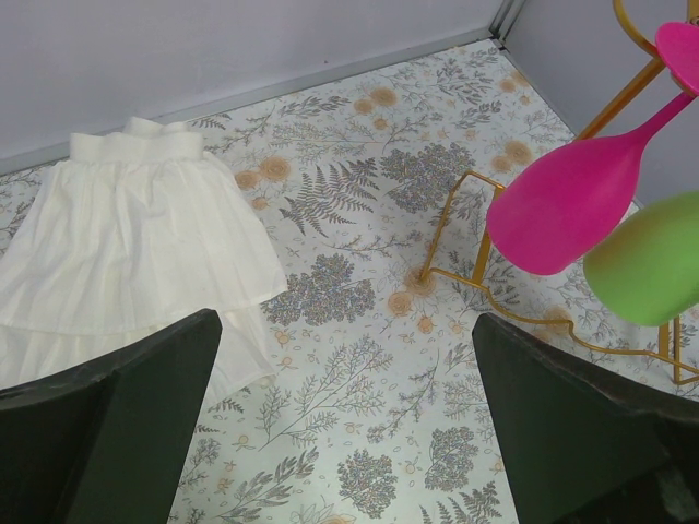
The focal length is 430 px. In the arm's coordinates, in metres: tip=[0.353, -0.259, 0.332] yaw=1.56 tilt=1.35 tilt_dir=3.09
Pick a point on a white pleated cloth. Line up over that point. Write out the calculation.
White pleated cloth: at (139, 235)
Going straight down, the gripper lands at: (290, 427)
Error right in the image ≈ -0.166 m
Error up in the image ≈ 0.173 m
Image right, in the arm's axes = (cos(yaw), sin(yaw)) = (cos(1.56), sin(1.56)) = (0.011, 1.000)
Image up, in the arm's axes = (-sin(yaw), cos(yaw)) = (-1.000, 0.011)
Move = error right * image right + error up * image up = -0.166 * (0.011, 1.000) + 0.173 * (-1.000, 0.011) = (-0.175, -0.164) m
New position = tip + move = (0.353, -0.259) + (-0.175, -0.164) = (0.178, -0.423) m
Length of the move = sqrt((-0.175)^2 + (-0.164)^2) = 0.240 m
Lined up before the move (within 0.02 m)? 0.240 >= 0.02, so no
